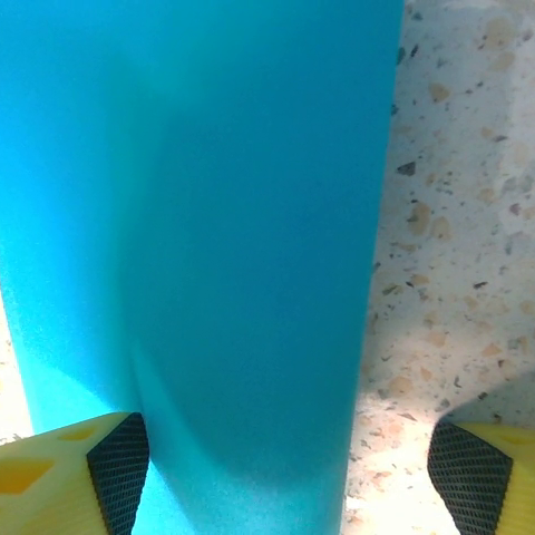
Compute the distance along the gripper's forward axis from the finger tips to the paper at (190, 223).
Options: 2 cm | 1 cm
Answer:
1 cm
Does the end effector have to travel left to line up with the paper at (190, 223)?
Options: No | Yes
Answer:
Yes
